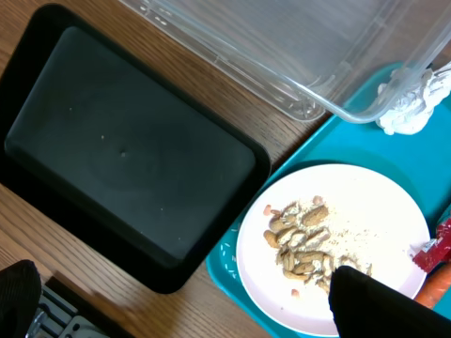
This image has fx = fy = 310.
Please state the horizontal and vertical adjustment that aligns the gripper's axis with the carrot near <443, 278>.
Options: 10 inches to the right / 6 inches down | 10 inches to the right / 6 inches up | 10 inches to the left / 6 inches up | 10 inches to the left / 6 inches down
10 inches to the right / 6 inches down
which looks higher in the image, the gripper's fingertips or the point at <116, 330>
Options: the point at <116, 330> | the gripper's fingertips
the gripper's fingertips
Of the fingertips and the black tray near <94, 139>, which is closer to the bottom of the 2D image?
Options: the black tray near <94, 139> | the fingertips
the fingertips
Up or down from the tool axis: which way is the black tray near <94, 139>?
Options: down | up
down
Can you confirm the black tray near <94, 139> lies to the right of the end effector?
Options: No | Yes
No
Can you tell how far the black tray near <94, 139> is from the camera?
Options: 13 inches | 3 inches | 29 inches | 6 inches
13 inches
